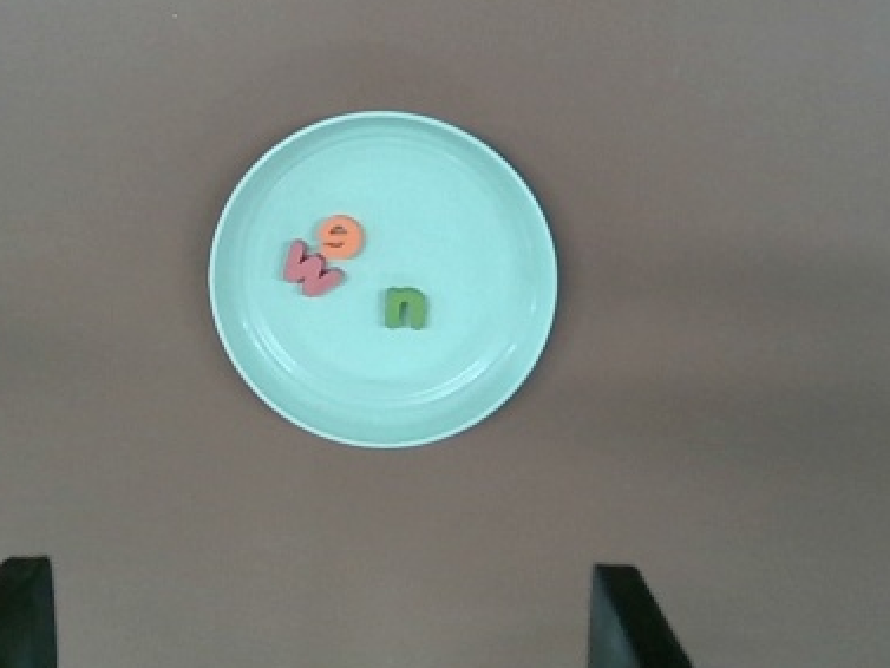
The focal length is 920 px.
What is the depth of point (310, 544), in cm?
59.1
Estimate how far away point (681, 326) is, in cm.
54.2
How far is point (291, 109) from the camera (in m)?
0.527
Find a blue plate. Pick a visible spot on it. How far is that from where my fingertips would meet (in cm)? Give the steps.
Where the fingertips would meet: at (330, 584), depth: about 16.4 cm
Blue plate: at (456, 225), depth: about 53.0 cm
Forward = object depth - fingertip depth = 53.0 - 16.4 = 36.6 cm
Right of the fingertips: about 4.9 cm
Down from the fingertips: about -7.5 cm
Straight-line distance = sqrt(forward^2 + right^2 + down^2) = sqrt(36.6^2 + 4.9^2 + (-7.5)^2) = 37.7 cm
